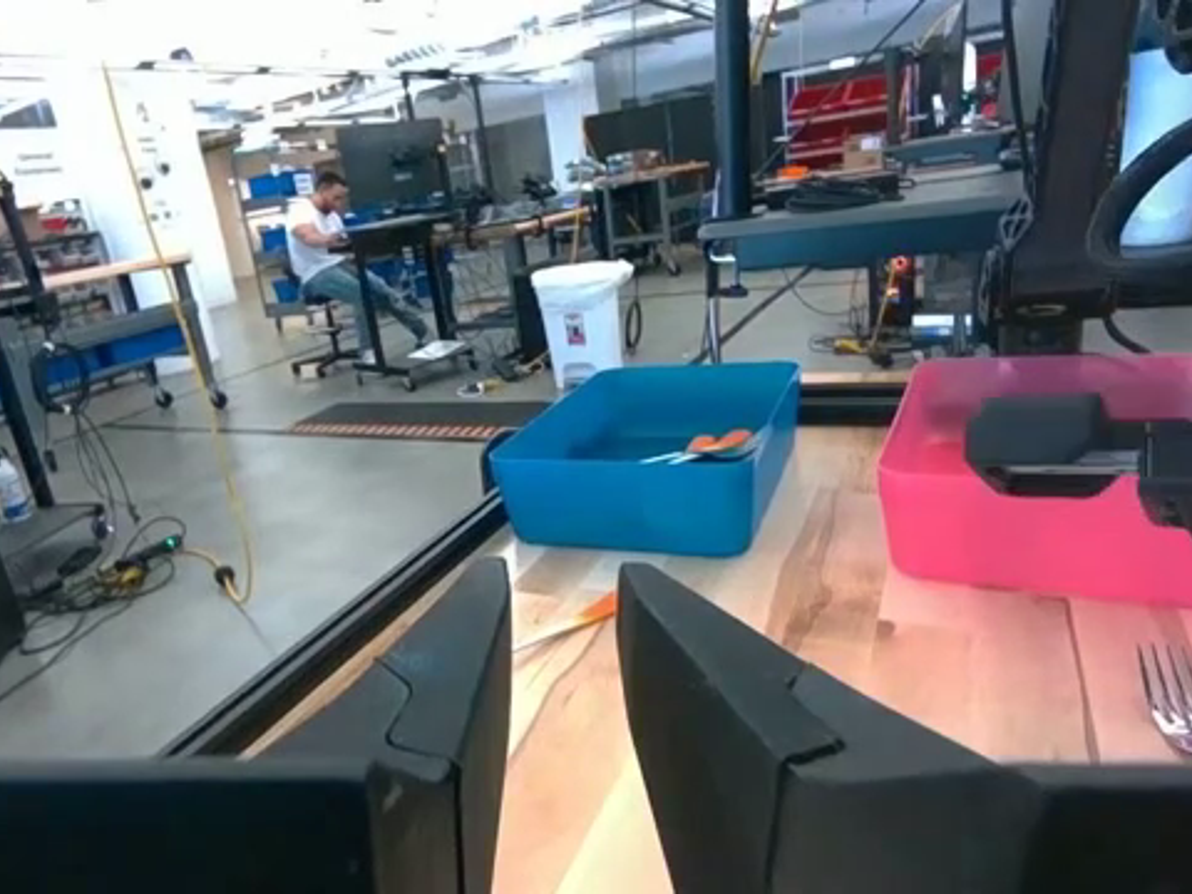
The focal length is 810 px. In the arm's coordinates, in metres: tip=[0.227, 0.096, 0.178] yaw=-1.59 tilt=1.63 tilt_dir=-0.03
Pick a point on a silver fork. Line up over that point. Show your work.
Silver fork: at (1183, 706)
Spot straight below the gripper: below the image
Gap right in the image: about 0.253 m
Gap up in the image: about 0.191 m
Image right, in the arm's axes = (cos(yaw), sin(yaw)) = (cos(-1.59), sin(-1.59)) = (-0.019, -1.000)
Image up, in the arm's axes = (-sin(yaw), cos(yaw)) = (1.000, -0.019)
Move = gap right * image right + gap up * image up = 0.253 * (-0.019, -1.000) + 0.191 * (1.000, -0.019) = (0.186, -0.257) m
Target = tip + move = (0.227, 0.096) + (0.186, -0.257) = (0.413, -0.161) m
Distance to move = sqrt(0.186^2 + (-0.257)^2) = 0.317 m
Lined up to begin with (within 0.02 m)? 0.317 >= 0.02, so no
